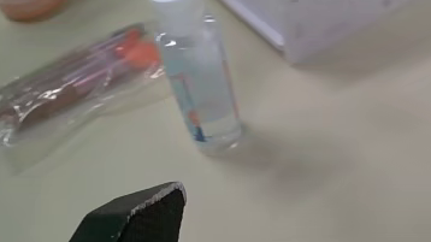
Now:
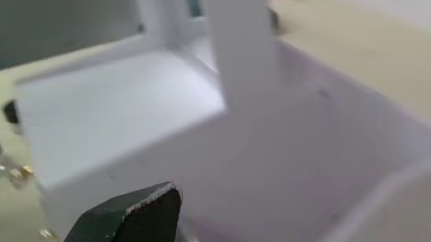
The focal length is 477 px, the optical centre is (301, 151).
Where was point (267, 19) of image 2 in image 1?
out of view
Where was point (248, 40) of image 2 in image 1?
out of view
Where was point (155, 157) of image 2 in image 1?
out of view
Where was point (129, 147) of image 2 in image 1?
out of view
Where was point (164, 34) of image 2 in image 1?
out of view
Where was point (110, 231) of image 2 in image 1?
on the gripper
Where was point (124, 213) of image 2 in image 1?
on the gripper
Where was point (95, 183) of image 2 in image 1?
out of view
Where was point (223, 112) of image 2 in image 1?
out of view
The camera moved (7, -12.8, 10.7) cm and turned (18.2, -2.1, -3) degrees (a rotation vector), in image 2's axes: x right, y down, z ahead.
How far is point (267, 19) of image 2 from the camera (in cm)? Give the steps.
In image 1: out of view, so can't triangulate
Estimated depth: about 27.6 cm
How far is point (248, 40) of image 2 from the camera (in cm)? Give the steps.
In image 1: out of view, so can't triangulate
Estimated depth: about 27.7 cm
